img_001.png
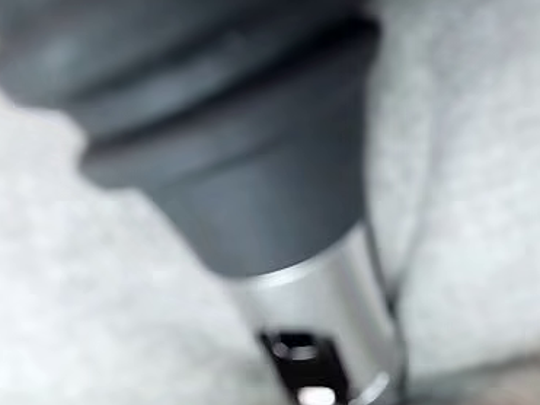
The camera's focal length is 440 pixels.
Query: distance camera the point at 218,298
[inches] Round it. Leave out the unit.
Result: 3
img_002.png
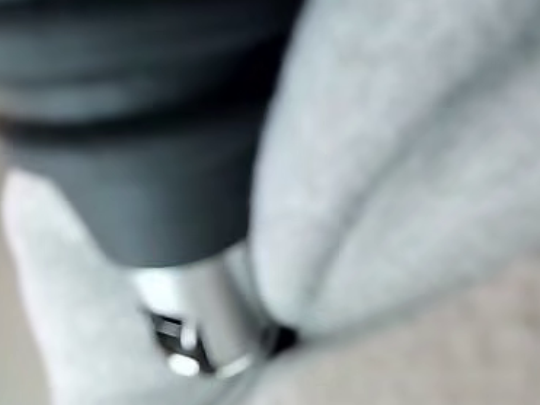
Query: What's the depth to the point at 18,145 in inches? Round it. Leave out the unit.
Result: 3
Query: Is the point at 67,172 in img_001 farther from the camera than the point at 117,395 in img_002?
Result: No
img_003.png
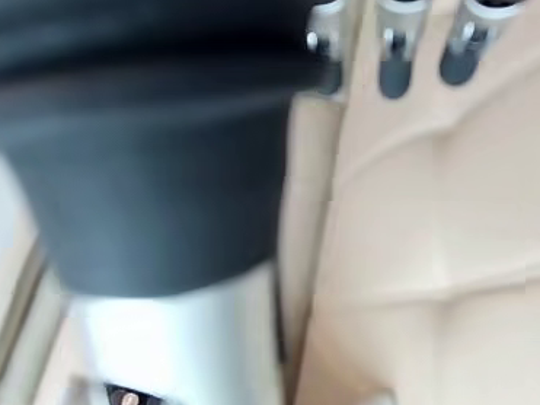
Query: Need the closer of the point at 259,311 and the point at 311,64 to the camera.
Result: point at 311,64
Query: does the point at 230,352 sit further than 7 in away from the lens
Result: No
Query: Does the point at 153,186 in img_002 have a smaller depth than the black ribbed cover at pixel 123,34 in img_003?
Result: No
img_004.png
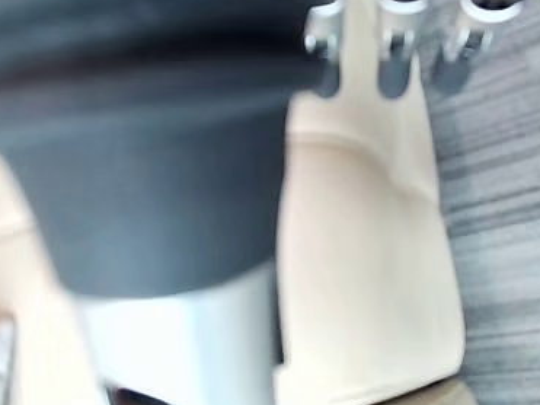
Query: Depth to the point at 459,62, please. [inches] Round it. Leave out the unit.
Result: 7
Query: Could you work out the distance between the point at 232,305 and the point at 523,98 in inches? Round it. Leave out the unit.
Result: 25
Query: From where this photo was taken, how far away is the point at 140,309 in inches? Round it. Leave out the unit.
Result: 2
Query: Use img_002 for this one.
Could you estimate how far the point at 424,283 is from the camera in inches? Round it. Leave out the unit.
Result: 3
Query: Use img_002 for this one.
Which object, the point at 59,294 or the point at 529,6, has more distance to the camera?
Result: point at 59,294
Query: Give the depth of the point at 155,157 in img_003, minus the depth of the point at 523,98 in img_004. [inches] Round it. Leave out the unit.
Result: -20
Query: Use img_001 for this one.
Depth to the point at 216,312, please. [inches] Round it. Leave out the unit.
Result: 3
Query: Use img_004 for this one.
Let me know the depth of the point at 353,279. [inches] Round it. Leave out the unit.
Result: 13
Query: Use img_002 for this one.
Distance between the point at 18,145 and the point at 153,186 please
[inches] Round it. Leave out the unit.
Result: 1
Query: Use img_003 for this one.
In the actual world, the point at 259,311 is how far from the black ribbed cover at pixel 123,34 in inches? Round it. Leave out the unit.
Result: 2
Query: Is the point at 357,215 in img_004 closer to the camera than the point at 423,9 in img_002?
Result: No
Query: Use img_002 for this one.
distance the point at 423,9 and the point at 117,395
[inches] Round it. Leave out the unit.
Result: 4
